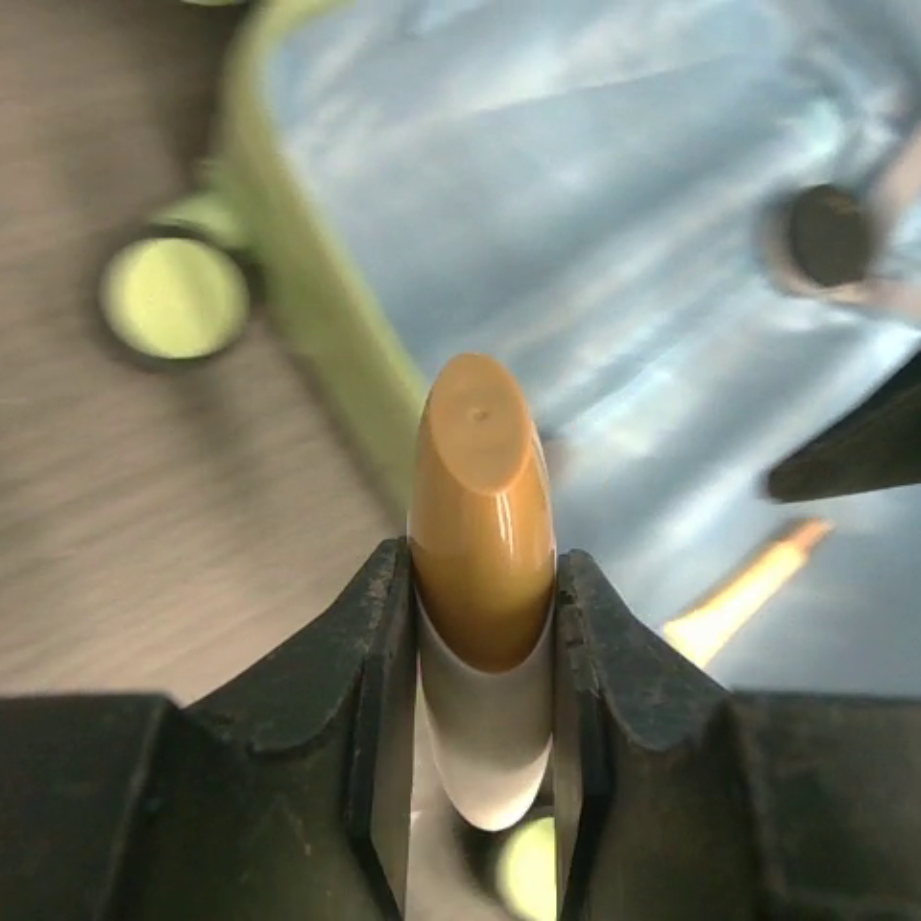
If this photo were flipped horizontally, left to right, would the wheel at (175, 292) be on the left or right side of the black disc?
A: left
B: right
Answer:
B
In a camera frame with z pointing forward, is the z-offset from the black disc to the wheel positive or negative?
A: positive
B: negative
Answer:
B
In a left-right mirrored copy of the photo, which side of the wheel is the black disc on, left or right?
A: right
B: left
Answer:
B
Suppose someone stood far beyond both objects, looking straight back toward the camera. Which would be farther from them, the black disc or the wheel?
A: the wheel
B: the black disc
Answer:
A
